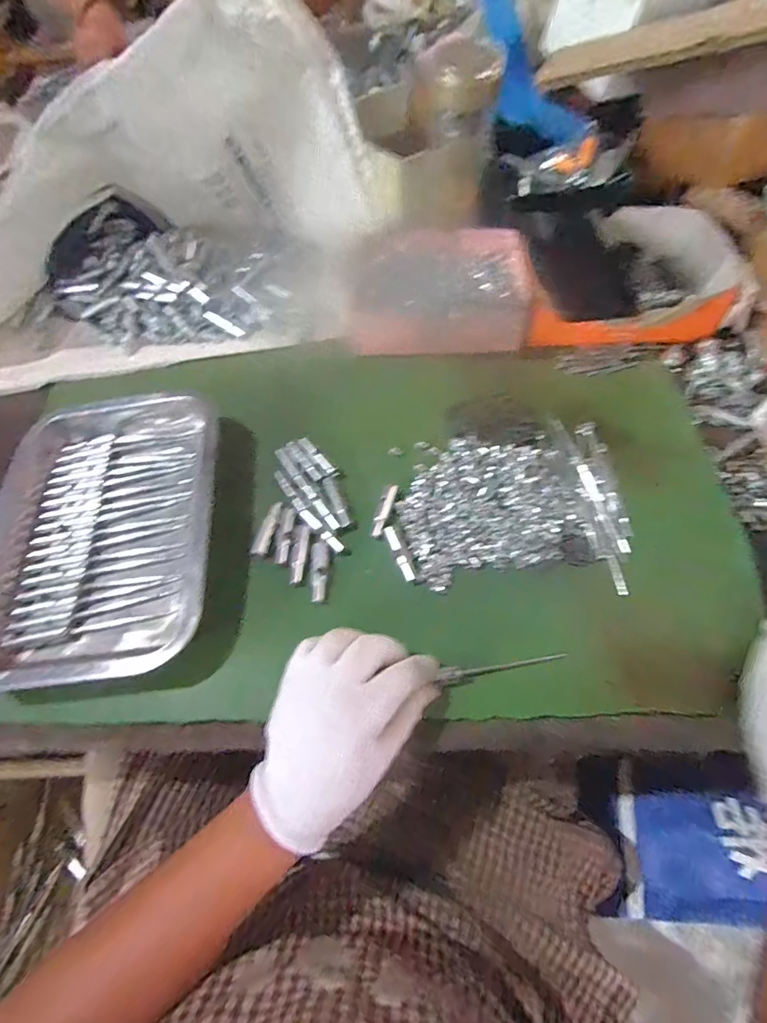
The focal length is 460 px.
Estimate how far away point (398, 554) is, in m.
0.377
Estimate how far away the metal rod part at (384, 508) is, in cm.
40.0
